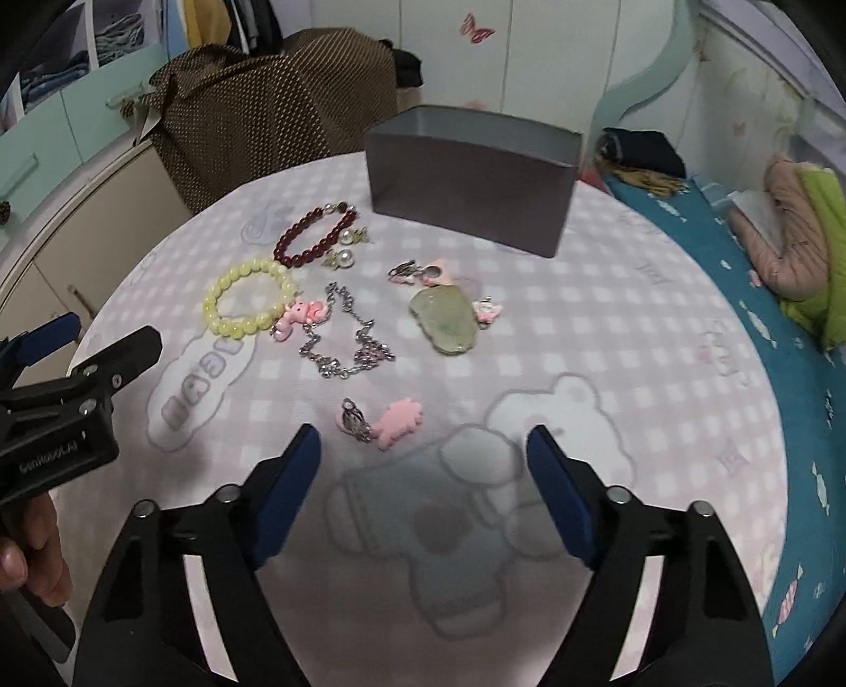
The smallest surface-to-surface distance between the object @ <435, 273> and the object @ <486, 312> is 2 centimeters.
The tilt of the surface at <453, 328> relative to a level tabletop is 6 deg.
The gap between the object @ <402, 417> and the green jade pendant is 3 centimeters.
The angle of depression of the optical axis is 54 deg.
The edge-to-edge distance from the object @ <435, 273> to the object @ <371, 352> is 4 centimeters.
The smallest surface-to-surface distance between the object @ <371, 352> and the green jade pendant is 2 centimeters.
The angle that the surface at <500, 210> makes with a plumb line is 1 deg.
